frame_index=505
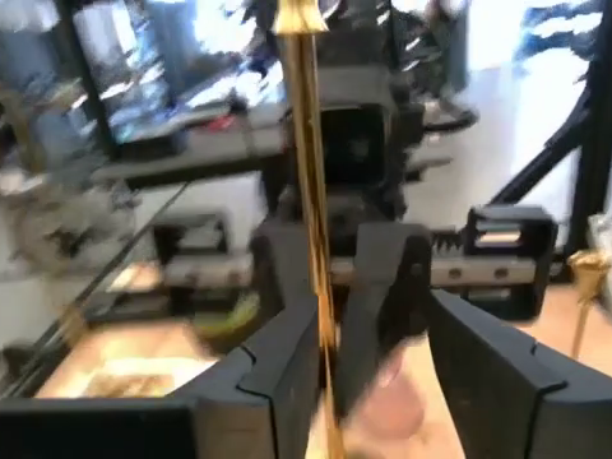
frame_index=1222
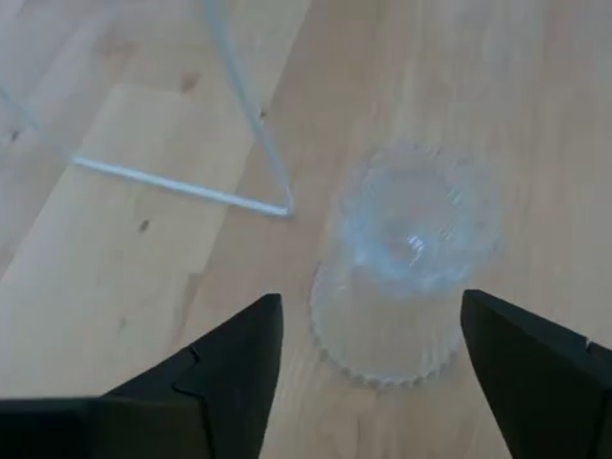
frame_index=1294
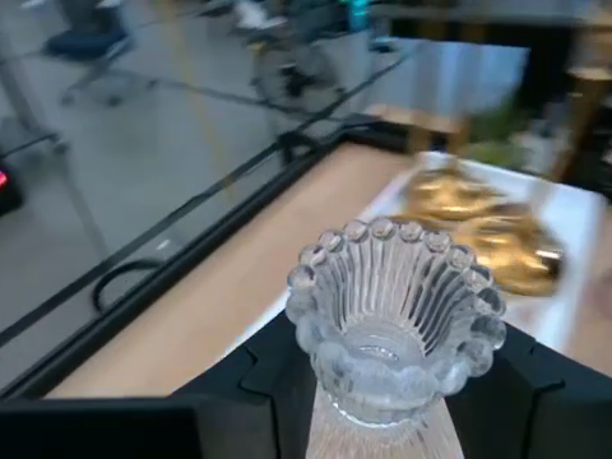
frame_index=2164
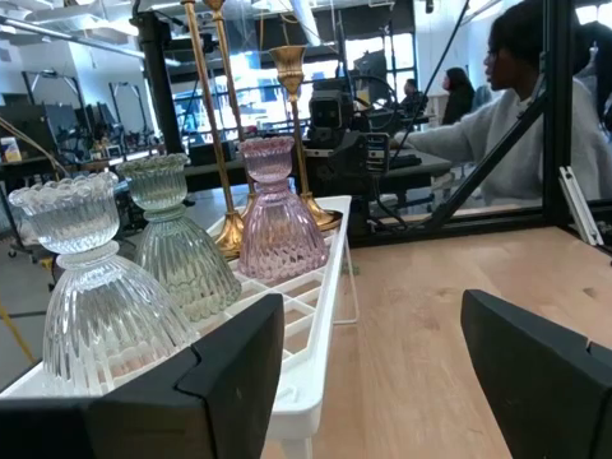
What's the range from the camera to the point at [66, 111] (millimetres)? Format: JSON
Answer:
{"estimate_mm": 4708}
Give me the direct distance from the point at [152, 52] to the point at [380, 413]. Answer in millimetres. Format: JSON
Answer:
{"estimate_mm": 1067}
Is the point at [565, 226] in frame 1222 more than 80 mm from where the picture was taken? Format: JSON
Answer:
{"estimate": true}
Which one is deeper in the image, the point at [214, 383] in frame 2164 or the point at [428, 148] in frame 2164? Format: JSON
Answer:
{"estimate": "point at [428, 148] in frame 2164"}
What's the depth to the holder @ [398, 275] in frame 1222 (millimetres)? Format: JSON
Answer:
{"estimate_mm": 182}
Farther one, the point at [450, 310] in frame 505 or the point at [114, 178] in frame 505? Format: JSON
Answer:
{"estimate": "point at [114, 178] in frame 505"}
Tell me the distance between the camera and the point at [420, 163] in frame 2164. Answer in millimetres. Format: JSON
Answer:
{"estimate_mm": 1133}
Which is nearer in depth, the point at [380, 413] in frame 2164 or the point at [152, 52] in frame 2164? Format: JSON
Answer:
{"estimate": "point at [380, 413] in frame 2164"}
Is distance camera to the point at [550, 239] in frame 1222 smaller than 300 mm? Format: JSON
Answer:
{"estimate": true}
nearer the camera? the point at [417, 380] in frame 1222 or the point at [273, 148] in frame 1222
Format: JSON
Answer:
{"estimate": "point at [417, 380] in frame 1222"}
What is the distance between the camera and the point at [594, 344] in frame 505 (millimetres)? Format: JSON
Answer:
{"estimate_mm": 455}
